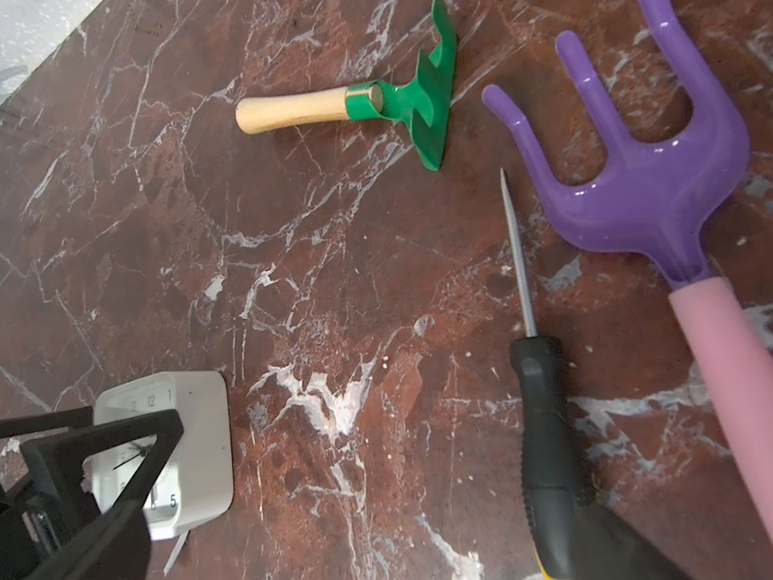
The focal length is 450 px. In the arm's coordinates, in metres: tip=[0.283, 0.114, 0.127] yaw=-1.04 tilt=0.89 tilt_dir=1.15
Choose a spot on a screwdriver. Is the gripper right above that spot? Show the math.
Screwdriver: pixel (558, 489)
Spot straight below the gripper: (523, 450)
Gap right in the picture ≈ 0.018 m
Gap up in the picture ≈ -0.008 m
Picture right, in the arm's axes = (cos(yaw), sin(yaw)) = (cos(-1.04), sin(-1.04)) = (0.506, -0.862)
Picture up, in the arm's axes = (-sin(yaw), cos(yaw)) = (0.862, 0.506)
Move = gap right × picture right + gap up × picture up = 0.018 × (0.506, -0.862) + (-0.008) × (0.862, 0.506) = (0.002, -0.020) m
New position = tip + move = (0.283, 0.114) + (0.002, -0.020) = (0.285, 0.094) m
Length of the move = √(0.002² + (-0.020)²) = 0.02010 m
Lined up (within 0.02 m)? 0.02010 ≥ 0.02, so no
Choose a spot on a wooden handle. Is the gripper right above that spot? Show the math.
Wooden handle: pixel (287, 110)
Spot straight below the gripper: (523, 450)
Gap right in the picture ≈ -0.123 m
Gap up in the picture ≈ 0.179 m
Picture right, in the arm's axes = (cos(yaw), sin(yaw)) = (cos(-1.04), sin(-1.04)) = (0.506, -0.862)
Picture up, in the arm's axes = (-sin(yaw), cos(yaw)) = (0.862, 0.506)
Move = gap right × picture right + gap up × picture up = -0.123 × (0.506, -0.862) + 0.179 × (0.862, 0.506) = (0.092, 0.197) m
New position = tip + move = (0.283, 0.114) + (0.092, 0.197) = (0.375, 0.311) m
Length of the move = √(0.092² + 0.197²) = 0.217 m
Lined up (within 0.02 m)? 0.217 ≥ 0.02, so no
